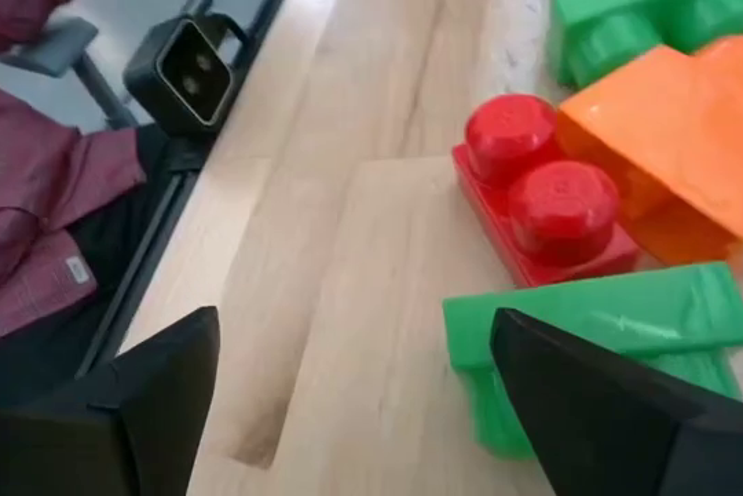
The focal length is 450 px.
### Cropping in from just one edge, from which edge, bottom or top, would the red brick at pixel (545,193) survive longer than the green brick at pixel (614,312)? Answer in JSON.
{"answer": "bottom"}

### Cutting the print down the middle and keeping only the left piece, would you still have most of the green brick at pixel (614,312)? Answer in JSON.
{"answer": "no"}

